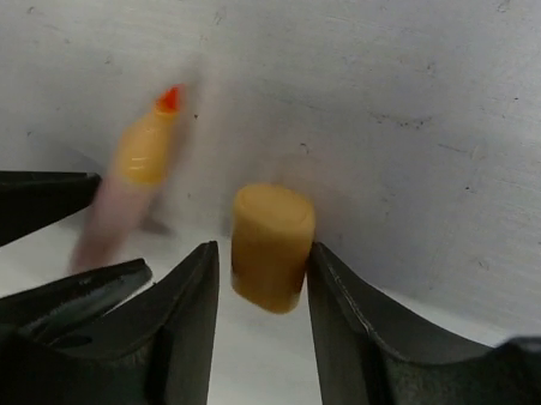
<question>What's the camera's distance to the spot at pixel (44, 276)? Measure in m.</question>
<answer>0.217</answer>
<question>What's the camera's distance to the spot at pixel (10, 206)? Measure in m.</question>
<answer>0.144</answer>
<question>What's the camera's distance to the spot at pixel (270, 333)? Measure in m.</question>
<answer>0.181</answer>
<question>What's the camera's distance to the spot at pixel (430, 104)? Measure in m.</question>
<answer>0.114</answer>
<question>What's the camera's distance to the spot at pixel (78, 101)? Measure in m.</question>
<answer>0.154</answer>
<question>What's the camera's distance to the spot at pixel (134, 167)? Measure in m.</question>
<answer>0.137</answer>
